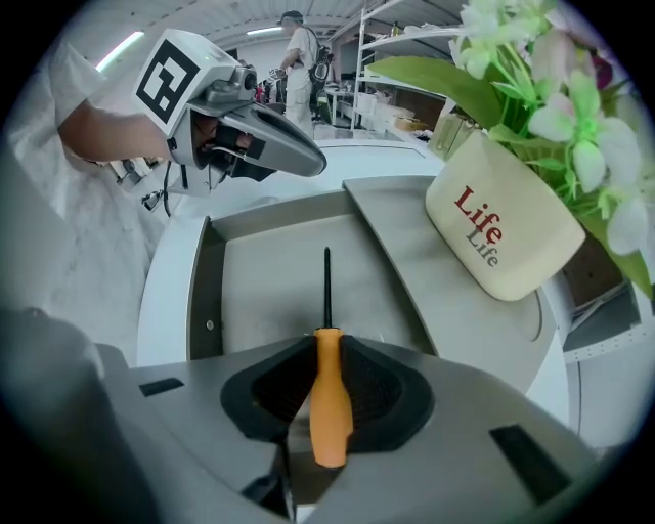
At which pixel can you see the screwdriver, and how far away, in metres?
[330,403], 0.089 metres

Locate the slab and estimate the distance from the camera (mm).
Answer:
[409, 239], 105 mm

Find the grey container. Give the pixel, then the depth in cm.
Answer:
(277, 280), 13.4 cm

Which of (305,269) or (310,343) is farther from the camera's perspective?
(305,269)

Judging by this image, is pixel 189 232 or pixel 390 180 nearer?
pixel 390 180

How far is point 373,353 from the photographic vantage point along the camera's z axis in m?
0.08

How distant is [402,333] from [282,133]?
0.20 m

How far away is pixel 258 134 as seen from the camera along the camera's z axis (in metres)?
0.10

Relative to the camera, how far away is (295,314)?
12.0cm

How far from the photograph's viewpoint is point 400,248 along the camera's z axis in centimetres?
10.1

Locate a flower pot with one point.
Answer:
(501, 230)

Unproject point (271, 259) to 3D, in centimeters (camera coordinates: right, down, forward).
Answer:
(-5.5, -0.2, 14.5)

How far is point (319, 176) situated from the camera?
23.7cm

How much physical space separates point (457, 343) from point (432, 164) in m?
0.40

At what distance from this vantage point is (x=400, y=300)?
0.12 meters

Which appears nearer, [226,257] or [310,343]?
[310,343]

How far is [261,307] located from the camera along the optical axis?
0.398ft

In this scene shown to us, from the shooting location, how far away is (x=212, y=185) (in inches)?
5.38

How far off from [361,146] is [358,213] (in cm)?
25.9

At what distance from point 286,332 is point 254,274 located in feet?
0.20

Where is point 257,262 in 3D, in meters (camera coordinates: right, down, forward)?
(-0.070, 0.001, 0.143)
